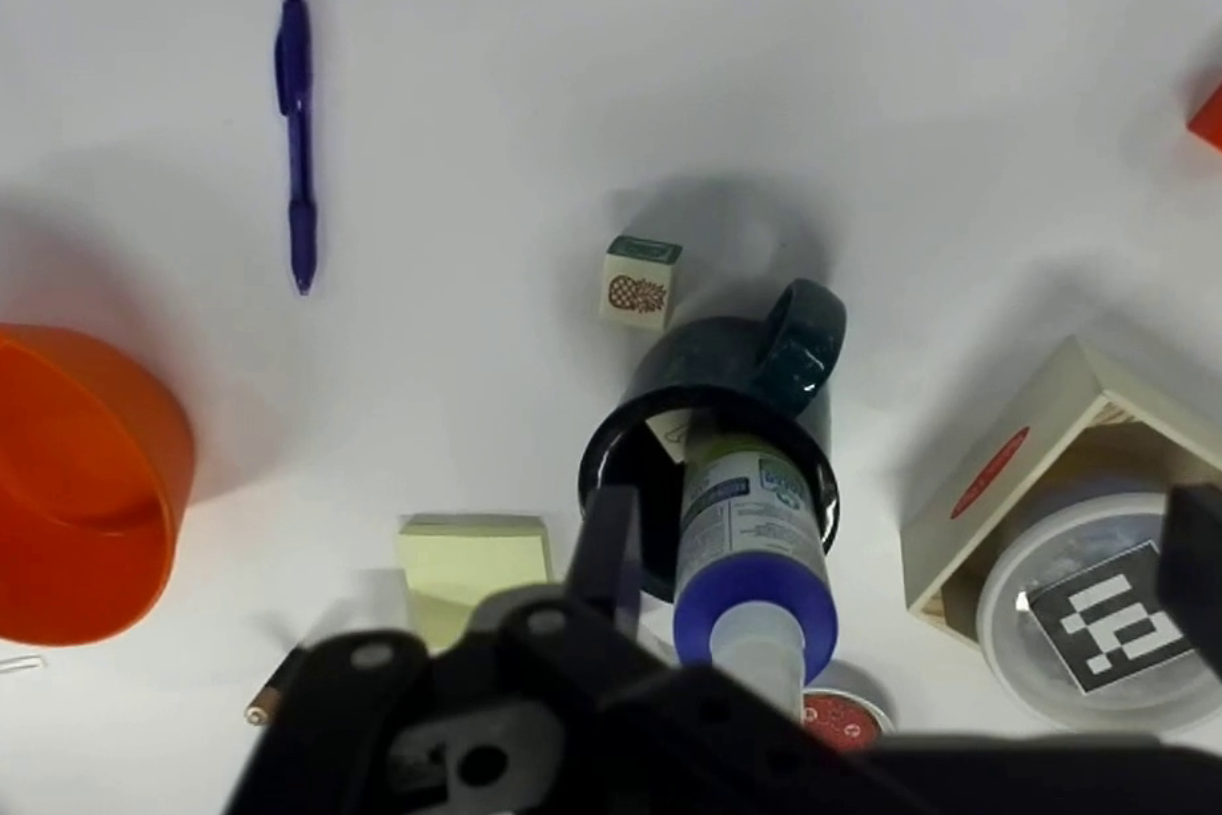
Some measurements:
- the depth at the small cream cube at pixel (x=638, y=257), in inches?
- Roughly 16.1 inches.
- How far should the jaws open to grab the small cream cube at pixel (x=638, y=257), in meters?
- Roughly 0.029 meters.
